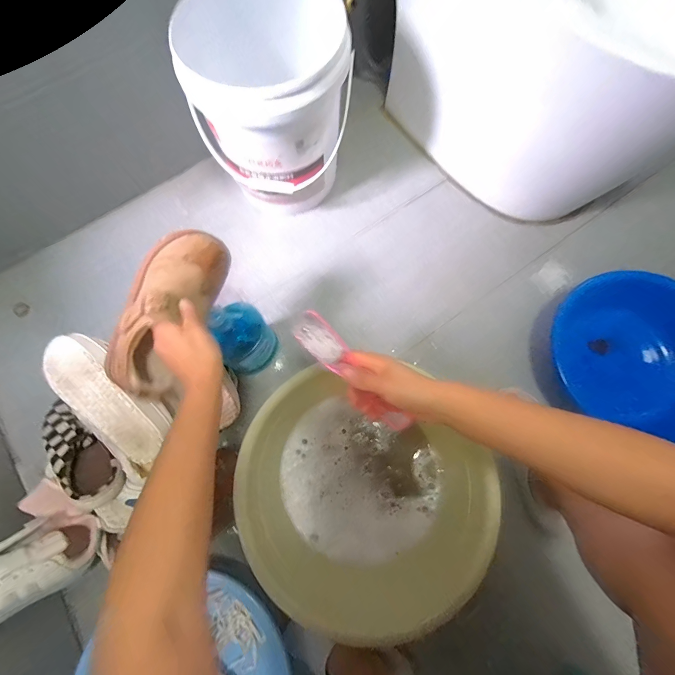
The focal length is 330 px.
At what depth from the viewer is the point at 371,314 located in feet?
2.475

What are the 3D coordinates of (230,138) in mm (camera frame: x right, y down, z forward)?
(-201, -377, 603)

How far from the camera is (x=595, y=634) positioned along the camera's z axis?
58.2cm

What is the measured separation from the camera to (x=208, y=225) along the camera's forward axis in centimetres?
81.9

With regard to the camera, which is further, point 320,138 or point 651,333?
point 651,333

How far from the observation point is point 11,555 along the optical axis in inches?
19.80

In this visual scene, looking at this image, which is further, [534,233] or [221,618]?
[534,233]

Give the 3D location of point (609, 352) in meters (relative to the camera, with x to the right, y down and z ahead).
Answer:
(0.579, 0.027, 0.733)

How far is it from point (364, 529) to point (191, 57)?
0.971m

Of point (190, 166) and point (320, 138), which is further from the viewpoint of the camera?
point (190, 166)

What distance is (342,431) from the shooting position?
68.3 cm

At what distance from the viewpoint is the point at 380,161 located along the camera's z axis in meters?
0.857

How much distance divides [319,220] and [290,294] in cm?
20.1

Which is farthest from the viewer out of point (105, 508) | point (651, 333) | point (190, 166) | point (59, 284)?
point (190, 166)

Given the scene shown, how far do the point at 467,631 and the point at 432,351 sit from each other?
20.25 inches

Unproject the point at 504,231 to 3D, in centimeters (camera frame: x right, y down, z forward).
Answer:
(39.7, -25.7, 79.6)

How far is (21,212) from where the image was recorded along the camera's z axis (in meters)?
0.730

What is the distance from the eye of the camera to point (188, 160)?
85.7 cm

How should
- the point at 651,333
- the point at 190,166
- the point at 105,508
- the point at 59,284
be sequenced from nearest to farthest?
the point at 105,508, the point at 651,333, the point at 59,284, the point at 190,166

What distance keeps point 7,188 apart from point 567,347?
1282 millimetres

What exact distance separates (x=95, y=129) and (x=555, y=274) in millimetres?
1124

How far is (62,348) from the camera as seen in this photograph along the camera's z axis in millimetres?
513

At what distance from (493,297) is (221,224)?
2.215 ft
